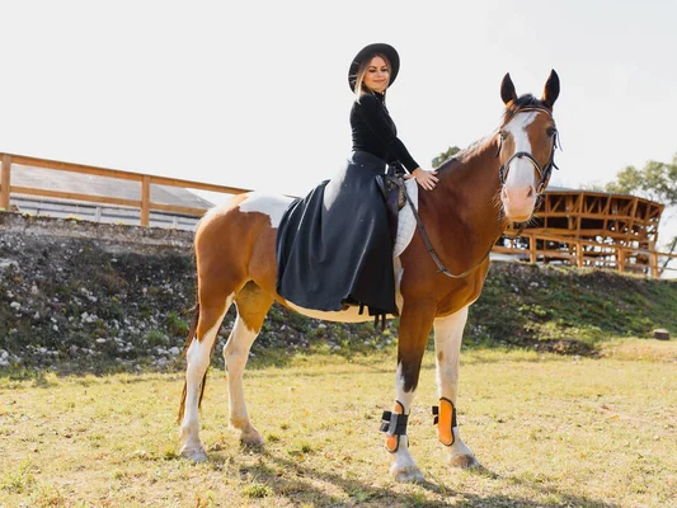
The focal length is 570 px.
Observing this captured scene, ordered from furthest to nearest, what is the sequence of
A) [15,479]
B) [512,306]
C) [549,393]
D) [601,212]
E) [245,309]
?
[601,212] > [512,306] > [549,393] > [245,309] > [15,479]

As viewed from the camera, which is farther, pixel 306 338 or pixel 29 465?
pixel 306 338

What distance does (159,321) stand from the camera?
11.0m

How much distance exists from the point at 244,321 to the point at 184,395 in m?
0.81

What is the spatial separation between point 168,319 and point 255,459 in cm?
710

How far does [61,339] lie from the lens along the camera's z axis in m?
9.56

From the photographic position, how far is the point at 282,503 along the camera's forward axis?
3521 millimetres

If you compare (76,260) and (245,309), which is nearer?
(245,309)

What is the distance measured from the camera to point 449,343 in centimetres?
444

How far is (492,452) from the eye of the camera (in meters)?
4.73

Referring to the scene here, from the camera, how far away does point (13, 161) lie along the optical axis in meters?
11.9

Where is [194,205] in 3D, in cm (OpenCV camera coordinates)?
(-697, -238, 2787)

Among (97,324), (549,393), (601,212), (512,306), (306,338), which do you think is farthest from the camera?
(601,212)

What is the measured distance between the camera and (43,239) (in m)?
11.6

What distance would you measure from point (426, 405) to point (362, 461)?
8.84 ft

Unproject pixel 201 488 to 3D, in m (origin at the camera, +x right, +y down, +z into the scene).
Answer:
(-0.90, 1.53, 3.74)

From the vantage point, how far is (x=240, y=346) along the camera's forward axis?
5194 mm

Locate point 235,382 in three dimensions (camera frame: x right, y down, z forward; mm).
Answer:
(-911, 1142, 5077)

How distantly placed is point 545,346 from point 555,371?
3.72 m

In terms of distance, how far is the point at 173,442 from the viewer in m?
4.82

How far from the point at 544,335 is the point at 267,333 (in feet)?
24.7

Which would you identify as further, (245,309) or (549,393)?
(549,393)

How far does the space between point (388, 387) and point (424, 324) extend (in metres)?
4.71
